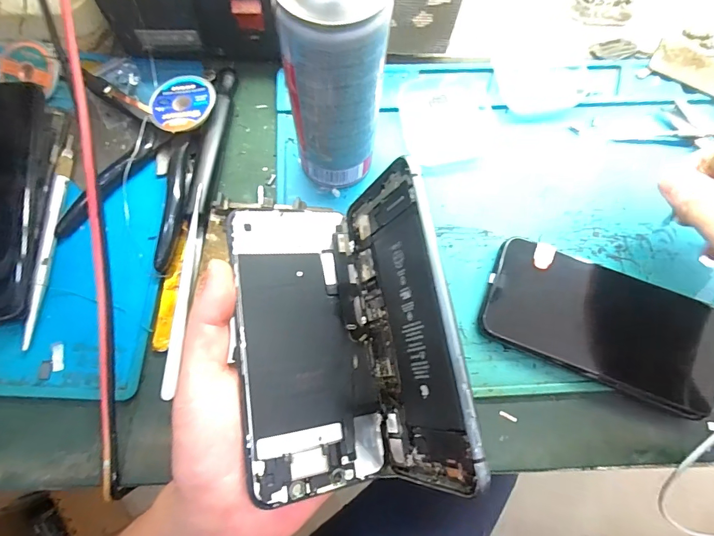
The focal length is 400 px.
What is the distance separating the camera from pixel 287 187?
0.926 ft

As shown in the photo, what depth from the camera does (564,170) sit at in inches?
11.41

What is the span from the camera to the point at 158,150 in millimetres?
282

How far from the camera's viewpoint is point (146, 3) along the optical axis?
0.254 meters

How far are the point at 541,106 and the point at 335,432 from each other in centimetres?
27.2

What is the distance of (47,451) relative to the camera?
22.7 cm

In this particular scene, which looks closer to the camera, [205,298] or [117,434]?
[205,298]

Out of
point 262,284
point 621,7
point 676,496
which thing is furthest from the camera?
point 676,496

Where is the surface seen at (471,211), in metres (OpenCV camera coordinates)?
(0.080, -0.040, 0.280)

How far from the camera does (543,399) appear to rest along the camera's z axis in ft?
0.806

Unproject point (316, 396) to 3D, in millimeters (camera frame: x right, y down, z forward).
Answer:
(-21, 66, 206)

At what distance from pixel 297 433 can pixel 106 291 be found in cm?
13.1

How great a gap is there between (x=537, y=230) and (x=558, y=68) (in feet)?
0.467

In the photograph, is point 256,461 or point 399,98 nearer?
point 256,461

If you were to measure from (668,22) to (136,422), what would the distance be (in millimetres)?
506

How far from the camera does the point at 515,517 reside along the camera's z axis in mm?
892

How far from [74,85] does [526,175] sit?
27.7 centimetres

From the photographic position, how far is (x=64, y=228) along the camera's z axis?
0.265 m

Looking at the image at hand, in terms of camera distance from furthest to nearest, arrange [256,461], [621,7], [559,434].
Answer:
1. [621,7]
2. [559,434]
3. [256,461]

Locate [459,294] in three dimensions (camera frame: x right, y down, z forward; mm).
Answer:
(66, 17, 261)

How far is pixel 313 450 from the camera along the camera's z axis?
0.194 meters

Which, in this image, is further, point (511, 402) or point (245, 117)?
point (245, 117)

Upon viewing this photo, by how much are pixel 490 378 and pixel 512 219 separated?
11.0cm
